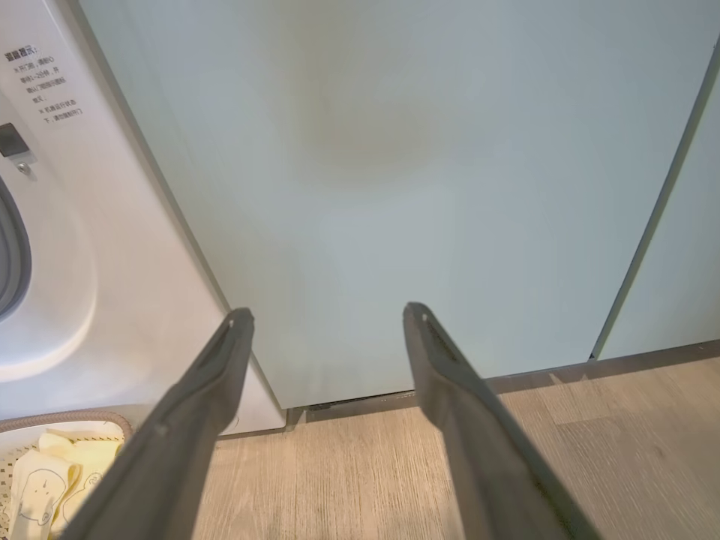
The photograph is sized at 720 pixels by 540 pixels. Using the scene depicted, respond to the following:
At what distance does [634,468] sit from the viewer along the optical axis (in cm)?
46.4

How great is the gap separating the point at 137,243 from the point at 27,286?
0.156 m

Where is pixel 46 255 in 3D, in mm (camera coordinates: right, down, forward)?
(-290, -13, 309)

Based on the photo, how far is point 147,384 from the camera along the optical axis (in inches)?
16.49

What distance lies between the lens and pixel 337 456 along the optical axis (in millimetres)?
514

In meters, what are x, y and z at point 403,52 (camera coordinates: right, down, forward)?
(0.027, -0.138, 0.233)

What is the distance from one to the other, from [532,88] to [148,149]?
0.274m

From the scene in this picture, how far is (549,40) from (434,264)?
0.188 meters

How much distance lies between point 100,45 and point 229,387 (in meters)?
0.239

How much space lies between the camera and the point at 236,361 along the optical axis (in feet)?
0.271

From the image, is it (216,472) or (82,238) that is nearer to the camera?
(82,238)

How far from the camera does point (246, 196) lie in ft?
0.918

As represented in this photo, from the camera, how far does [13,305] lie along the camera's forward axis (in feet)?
1.134

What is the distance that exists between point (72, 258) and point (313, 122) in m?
0.257

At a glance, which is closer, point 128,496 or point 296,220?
point 128,496

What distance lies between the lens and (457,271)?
1.181ft

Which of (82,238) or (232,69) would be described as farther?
(82,238)

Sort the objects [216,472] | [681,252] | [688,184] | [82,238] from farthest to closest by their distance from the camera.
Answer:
[216,472] → [681,252] → [688,184] → [82,238]

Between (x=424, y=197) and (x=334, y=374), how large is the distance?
0.250m

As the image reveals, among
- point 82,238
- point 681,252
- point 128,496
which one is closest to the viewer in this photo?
point 128,496

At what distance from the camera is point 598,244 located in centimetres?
36.2

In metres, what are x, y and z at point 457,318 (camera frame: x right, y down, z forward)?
(0.104, 0.053, 0.406)

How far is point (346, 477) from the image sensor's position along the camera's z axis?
49.1cm
